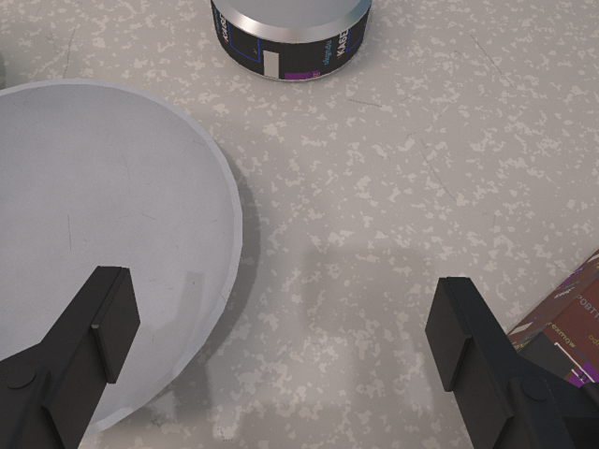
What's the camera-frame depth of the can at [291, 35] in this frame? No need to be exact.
21cm
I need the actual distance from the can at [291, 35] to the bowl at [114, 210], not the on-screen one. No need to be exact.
12cm
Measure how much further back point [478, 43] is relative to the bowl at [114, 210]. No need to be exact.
6cm
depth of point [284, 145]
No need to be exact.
22cm
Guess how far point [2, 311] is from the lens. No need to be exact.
18cm
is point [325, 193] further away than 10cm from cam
Yes
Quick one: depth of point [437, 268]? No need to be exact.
20cm
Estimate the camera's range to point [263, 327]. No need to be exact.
19cm
